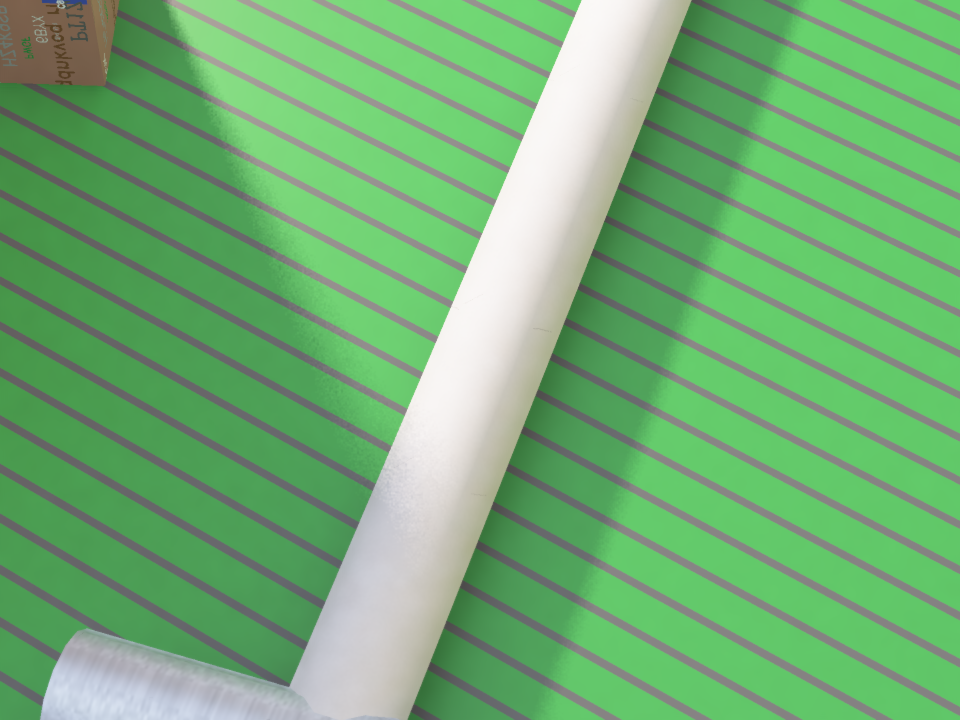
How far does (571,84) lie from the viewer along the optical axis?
0.659 m

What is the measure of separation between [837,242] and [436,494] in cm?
12.9

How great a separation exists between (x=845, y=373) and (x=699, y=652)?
8.1 centimetres

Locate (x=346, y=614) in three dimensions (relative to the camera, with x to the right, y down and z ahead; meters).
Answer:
(-0.027, 0.051, 0.575)

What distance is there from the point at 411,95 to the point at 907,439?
150 mm

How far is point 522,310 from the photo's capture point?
2.036ft

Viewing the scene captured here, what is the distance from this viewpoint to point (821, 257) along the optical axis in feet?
2.164

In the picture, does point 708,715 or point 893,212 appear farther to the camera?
point 893,212

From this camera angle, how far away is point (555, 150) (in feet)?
2.119

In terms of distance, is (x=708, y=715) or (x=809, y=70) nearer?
(x=708, y=715)

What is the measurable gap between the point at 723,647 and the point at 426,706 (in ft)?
0.208

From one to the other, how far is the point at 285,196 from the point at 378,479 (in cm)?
9.8

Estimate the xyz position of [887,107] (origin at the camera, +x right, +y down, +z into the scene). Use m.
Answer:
(0.098, -0.061, 0.687)

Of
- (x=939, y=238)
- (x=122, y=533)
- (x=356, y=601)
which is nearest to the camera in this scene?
(x=356, y=601)

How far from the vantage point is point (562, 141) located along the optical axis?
648mm

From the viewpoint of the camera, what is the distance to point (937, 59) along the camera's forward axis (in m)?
0.696

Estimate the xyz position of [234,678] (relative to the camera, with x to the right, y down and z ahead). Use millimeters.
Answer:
(-49, 63, 567)

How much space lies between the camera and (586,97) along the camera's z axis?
0.655 metres

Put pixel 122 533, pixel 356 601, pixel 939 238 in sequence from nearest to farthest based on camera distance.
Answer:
1. pixel 356 601
2. pixel 122 533
3. pixel 939 238

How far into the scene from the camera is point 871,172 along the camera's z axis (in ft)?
2.214

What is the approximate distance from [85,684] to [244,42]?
0.198 metres

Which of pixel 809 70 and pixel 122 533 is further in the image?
pixel 809 70

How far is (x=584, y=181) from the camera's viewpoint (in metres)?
0.643
